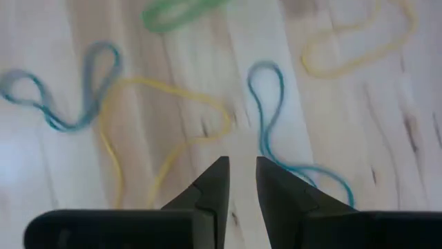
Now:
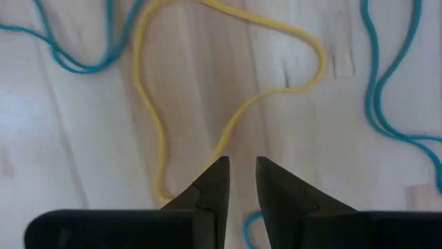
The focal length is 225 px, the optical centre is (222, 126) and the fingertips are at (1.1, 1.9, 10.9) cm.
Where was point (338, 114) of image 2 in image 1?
[241, 153]
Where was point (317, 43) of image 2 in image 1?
[223, 108]
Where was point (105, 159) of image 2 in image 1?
[78, 193]
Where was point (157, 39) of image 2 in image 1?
[117, 107]
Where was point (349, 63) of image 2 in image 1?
[246, 120]
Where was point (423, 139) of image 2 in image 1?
[303, 168]
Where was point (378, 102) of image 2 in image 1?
[267, 142]
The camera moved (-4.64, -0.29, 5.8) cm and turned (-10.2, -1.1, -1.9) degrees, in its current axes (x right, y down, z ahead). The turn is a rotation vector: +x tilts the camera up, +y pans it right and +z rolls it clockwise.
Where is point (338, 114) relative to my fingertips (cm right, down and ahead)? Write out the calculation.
In image 1: (241, 153)
Lens distortion: small
With the camera's turn undone = (241, 153) rotated by (10.2, 1.1, 1.9) degrees = (245, 114)
Disparity in x = 245 - 338 = -93 px
Pixels from centre = 245 - 222 = 23 px
Depth = (focal length * move right - pixels from centre * move ahead) / disparity = (225 * (-4.64) - 23 * 5.8) / (-93) = (-1044 - 133.4) / (-93) = -1177.4 / (-93) = 12.7 cm
Right of the camera = (x - centre x) * depth / focal length = (338 - 222) * 12.7 / 225 = 6.5 cm
Down from the camera = (y - centre y) * depth / focal length = (114 - 126) * 12.7 / 225 = -0.7 cm
Offset = (right, down, depth) - fingertips = (6.5, -0.7, 12.7) - (1.1, 1.9, 10.9) = (5.4, -2.6, 1.8) cm
Would the fingertips close on that exact spot? no
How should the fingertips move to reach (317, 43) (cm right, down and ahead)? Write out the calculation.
In image 1: (223, 108)
Lens distortion: small
With the camera's turn undone = (223, 108) rotated by (10.2, 1.1, 1.9) degrees = (229, 67)
Disparity in x = 229 - 317 = -88 px
Pixels from centre = 229 - 222 = 7 px
Depth = (focal length * move right - pixels from centre * move ahead) / disparity = (225 * (-4.64) - 7 * 5.8) / (-88) = (-1044 - 40.6) / (-88) = -1084.6 / (-88) = 12.3 cm
Right of the camera = (x - centre x) * depth / focal length = (317 - 222) * 12.3 / 225 = 5.2 cm
Down from the camera = (y - centre y) * depth / focal length = (43 - 126) * 12.3 / 225 = -4.5 cm
Offset = (right, down, depth) - fingertips = (5.2, -4.5, 12.3) - (1.1, 1.9, 10.9) = (4.1, -6.4, 1.4) cm
Would the fingertips close on that exact spot? no
